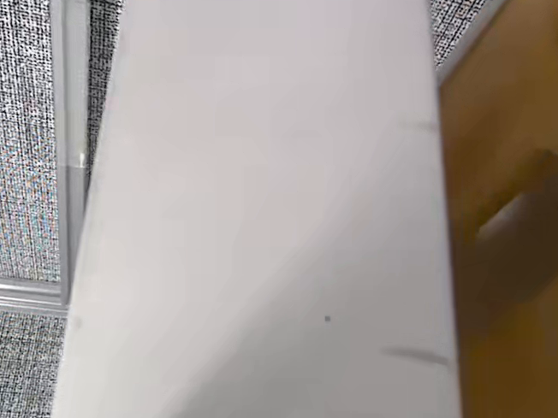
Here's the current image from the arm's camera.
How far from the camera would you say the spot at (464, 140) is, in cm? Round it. The camera is 16 cm from the spot at (464, 140).
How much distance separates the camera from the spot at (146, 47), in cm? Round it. It's roughly 11 cm from the lens.
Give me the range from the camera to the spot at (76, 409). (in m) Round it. Maybe 0.08 m.
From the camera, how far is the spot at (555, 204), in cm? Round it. 12 cm.
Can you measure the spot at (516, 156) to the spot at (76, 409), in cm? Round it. approx 11 cm
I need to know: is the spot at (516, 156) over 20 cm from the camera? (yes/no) No.
